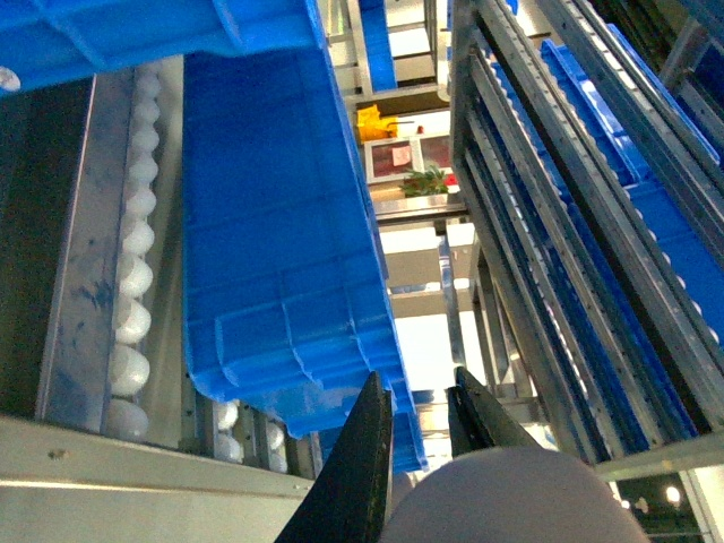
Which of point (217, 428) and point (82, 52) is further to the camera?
point (217, 428)

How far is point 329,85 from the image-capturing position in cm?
45.0

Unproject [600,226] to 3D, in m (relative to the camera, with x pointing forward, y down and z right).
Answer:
(0.679, -0.084, 0.342)

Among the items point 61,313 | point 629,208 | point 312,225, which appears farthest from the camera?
point 629,208

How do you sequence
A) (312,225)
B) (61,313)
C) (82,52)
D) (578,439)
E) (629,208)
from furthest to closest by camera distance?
(578,439)
(629,208)
(312,225)
(61,313)
(82,52)

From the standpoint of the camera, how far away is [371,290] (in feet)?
1.10

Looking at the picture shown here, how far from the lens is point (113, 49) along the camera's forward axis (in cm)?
16.3

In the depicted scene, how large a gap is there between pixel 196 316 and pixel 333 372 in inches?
4.63

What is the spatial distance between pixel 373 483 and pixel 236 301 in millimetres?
295

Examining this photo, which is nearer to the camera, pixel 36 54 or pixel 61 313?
pixel 36 54

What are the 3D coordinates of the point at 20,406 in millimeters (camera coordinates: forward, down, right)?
(188, 52, -148)

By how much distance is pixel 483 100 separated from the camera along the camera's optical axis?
112.0 centimetres

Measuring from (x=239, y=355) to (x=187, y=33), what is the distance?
0.23 meters

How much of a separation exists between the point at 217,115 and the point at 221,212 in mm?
125

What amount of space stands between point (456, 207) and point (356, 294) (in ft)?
3.45

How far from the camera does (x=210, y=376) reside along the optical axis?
13.35 inches

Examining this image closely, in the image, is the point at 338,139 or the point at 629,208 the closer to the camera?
the point at 338,139

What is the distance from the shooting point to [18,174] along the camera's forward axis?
0.24 meters

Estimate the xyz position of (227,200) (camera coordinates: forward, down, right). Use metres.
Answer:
(0.396, -0.072, -0.127)

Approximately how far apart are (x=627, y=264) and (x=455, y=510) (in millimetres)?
654

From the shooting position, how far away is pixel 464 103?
1196 mm

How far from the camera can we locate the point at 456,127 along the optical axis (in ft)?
4.16

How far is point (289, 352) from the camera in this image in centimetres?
34.0
